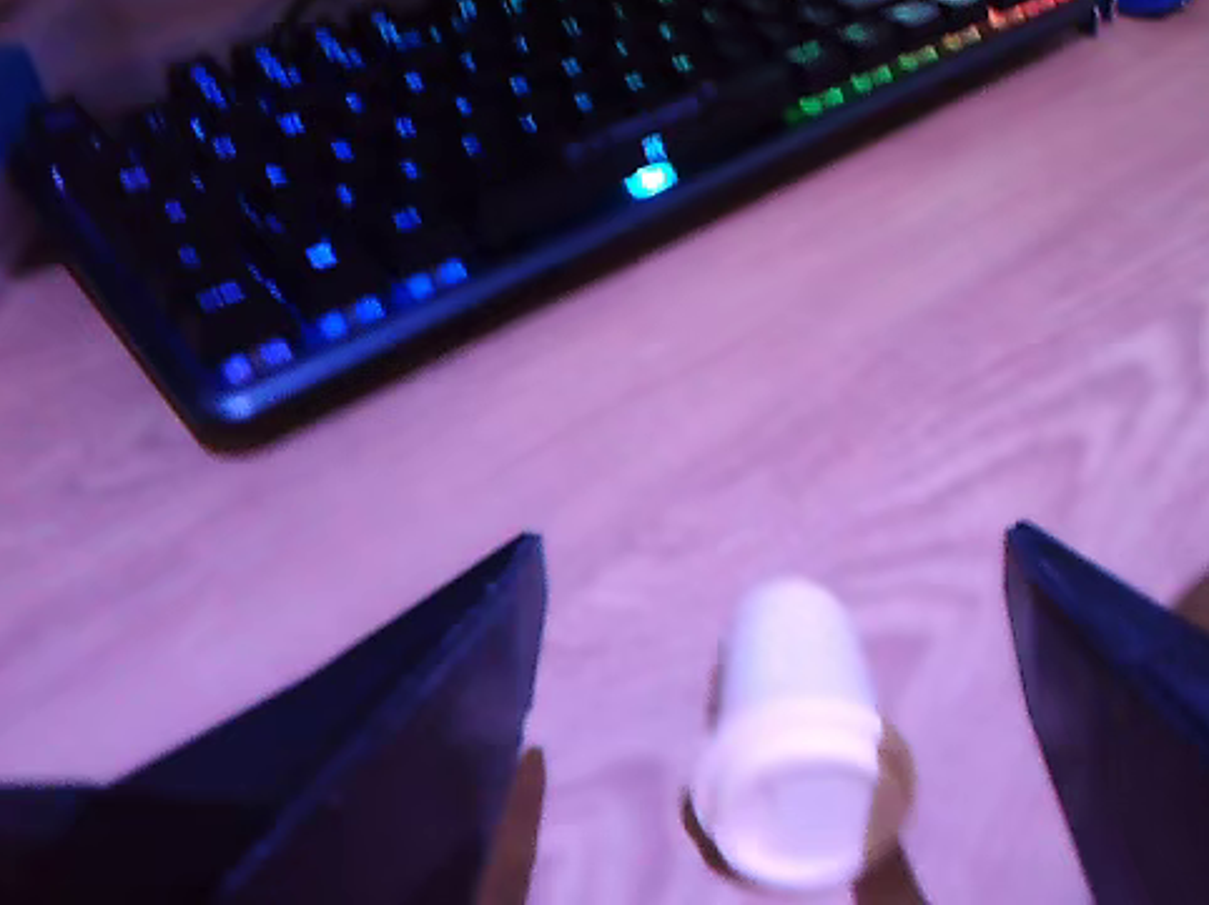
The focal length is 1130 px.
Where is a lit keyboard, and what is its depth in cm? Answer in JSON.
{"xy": [590, 104], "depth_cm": 33.2}
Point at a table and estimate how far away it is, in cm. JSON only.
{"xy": [1117, 329], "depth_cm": 31.0}
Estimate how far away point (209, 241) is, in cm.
27.8
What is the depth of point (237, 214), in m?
0.287
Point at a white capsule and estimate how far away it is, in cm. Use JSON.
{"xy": [791, 728], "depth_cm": 17.7}
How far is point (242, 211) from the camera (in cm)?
28.8
